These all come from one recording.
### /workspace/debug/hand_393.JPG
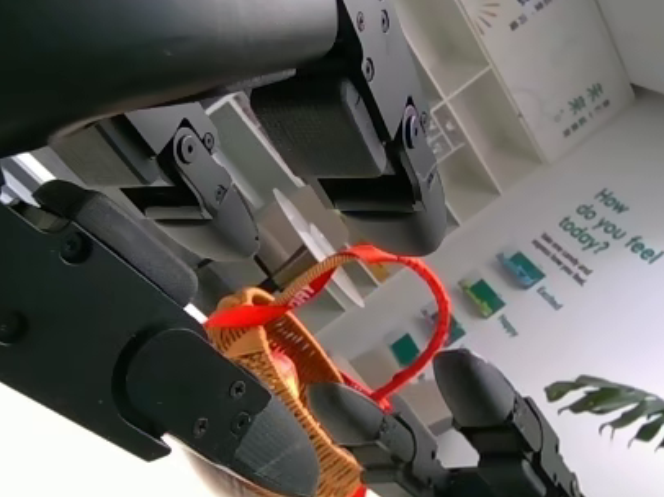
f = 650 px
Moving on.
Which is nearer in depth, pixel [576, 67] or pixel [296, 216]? pixel [296, 216]
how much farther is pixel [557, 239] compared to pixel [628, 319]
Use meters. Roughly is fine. approx. 0.6 m
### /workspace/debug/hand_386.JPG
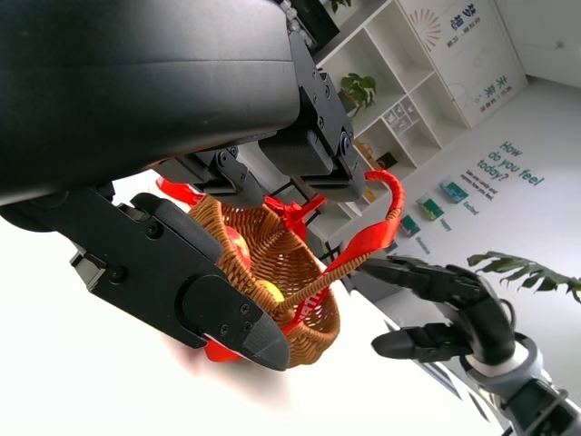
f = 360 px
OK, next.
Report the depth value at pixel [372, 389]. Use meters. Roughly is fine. approx. 0.6 m
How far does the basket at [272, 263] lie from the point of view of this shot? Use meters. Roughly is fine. approx. 0.4 m
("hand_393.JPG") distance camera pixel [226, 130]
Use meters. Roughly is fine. approx. 4.0 m
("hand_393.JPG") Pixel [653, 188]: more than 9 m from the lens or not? no
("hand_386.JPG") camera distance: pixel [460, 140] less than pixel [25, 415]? no
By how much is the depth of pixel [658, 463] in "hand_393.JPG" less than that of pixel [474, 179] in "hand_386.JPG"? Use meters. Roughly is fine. 0.8 m
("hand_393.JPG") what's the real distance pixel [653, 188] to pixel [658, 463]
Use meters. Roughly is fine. approx. 1.6 m
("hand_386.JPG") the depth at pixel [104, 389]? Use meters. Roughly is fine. approx. 0.2 m
